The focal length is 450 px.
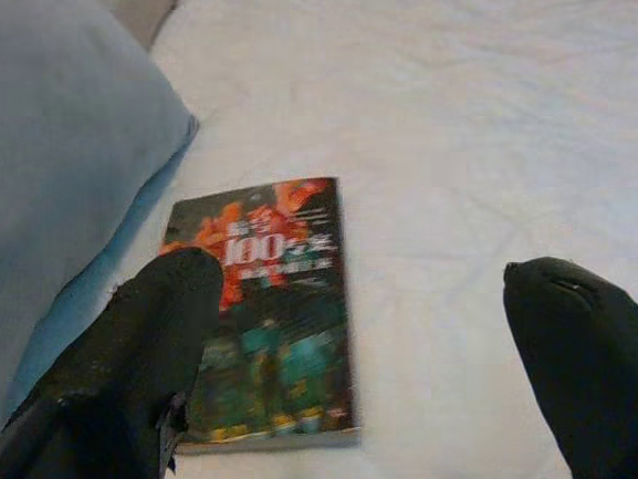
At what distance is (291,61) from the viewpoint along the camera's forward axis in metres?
0.602

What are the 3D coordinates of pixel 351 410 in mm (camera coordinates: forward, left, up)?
(255, -18, -97)

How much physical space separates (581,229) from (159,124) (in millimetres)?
367

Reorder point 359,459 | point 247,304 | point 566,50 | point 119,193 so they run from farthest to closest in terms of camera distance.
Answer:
1. point 566,50
2. point 119,193
3. point 247,304
4. point 359,459

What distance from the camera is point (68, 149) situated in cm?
30.3

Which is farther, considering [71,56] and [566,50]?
[566,50]

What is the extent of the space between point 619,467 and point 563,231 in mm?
311

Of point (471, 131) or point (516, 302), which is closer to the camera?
point (516, 302)

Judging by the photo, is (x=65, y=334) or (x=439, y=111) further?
(x=439, y=111)

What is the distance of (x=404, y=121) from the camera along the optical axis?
46.8 centimetres

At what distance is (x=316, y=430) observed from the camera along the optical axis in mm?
251

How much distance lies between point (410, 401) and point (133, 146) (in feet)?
0.950

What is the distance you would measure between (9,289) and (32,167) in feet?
0.239

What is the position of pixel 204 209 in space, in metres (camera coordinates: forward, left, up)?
(0.391, 0.098, 0.025)

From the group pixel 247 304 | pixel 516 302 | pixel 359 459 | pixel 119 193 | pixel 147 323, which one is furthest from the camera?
pixel 119 193

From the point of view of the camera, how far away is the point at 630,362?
2.51 inches

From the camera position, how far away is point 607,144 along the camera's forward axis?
40.1cm

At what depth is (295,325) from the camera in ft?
0.966

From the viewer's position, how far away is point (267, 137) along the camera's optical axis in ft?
1.566

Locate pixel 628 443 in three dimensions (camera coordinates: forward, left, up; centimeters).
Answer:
(6.4, -4.4, -2.9)

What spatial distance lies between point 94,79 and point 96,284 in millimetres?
157

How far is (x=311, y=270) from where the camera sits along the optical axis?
1.058 feet

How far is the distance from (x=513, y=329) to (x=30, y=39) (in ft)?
1.137
